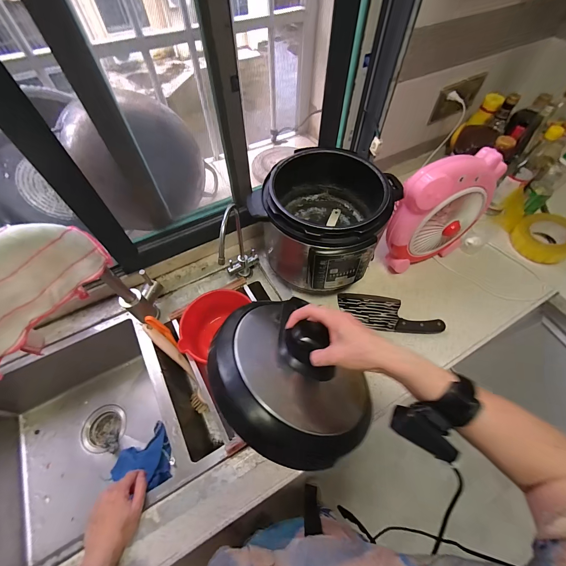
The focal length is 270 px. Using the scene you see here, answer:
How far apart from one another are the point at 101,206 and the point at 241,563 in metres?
0.587

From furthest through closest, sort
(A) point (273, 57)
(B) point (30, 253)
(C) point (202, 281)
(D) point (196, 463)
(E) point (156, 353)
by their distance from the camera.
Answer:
(A) point (273, 57), (C) point (202, 281), (E) point (156, 353), (D) point (196, 463), (B) point (30, 253)

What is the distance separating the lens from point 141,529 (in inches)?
18.07

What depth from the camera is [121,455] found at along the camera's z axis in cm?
64.8

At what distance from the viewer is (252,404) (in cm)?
32.5

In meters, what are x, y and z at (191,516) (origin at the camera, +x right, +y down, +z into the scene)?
(-0.158, 0.402, 0.468)

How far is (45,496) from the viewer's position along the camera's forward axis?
62.7 centimetres

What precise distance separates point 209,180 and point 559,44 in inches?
43.50

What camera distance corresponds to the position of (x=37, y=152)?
1.313 feet

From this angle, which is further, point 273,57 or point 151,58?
point 273,57

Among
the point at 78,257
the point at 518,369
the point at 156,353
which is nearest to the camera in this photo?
the point at 78,257

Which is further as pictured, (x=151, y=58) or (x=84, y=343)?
(x=84, y=343)

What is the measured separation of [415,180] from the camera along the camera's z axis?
52.2 cm

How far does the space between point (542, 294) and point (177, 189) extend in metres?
0.984

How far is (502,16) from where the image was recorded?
639mm

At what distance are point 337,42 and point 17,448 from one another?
1.154 m

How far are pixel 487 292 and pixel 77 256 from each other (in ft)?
2.998

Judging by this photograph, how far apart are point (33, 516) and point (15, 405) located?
260 millimetres

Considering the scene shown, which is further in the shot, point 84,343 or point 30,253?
point 84,343

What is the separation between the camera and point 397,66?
61.9 cm

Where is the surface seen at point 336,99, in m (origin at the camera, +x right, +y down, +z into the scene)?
(0.116, -0.403, 0.597)

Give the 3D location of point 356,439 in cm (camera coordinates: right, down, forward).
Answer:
(9.8, 21.0, 36.5)

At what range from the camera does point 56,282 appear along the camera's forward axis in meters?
0.394
